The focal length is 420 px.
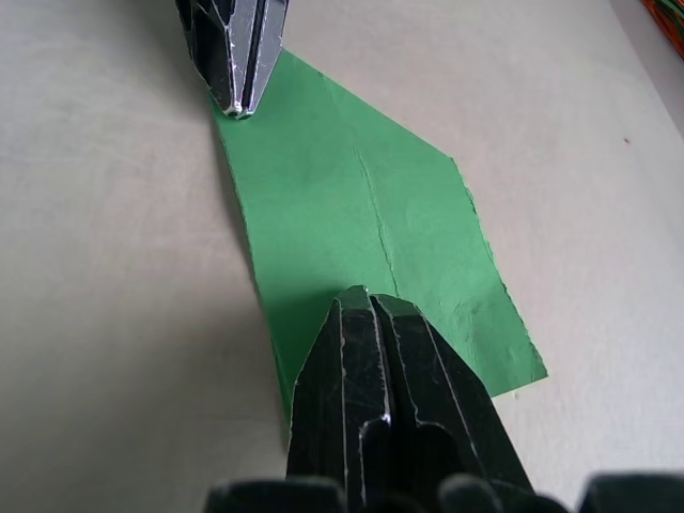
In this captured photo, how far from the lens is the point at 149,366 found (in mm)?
88

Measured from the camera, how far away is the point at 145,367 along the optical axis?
87mm

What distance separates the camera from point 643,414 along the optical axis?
14.5 cm

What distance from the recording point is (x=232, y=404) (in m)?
0.090

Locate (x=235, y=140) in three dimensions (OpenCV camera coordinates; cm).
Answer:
(-3.0, -3.2, 11.6)

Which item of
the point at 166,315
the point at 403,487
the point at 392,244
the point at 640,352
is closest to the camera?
the point at 403,487

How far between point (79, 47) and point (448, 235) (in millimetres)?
117

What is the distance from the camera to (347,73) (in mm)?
146

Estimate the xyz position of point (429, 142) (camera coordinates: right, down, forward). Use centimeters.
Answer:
(3.1, -4.0, 15.1)

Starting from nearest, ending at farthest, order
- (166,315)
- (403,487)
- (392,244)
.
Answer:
(403,487)
(166,315)
(392,244)

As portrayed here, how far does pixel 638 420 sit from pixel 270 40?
0.549ft

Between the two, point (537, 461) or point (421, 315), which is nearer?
point (421, 315)

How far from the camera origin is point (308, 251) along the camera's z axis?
0.107 metres

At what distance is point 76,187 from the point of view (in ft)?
0.315

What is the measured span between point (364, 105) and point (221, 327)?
0.294 feet

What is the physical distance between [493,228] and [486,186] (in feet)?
0.061

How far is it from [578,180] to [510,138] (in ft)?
0.136

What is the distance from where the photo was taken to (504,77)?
0.199m

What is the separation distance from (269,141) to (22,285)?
6.9 centimetres

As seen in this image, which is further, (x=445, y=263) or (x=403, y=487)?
(x=445, y=263)

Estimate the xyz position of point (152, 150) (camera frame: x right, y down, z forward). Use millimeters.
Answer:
(-49, -27, 107)

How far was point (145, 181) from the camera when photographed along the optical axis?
0.339 feet
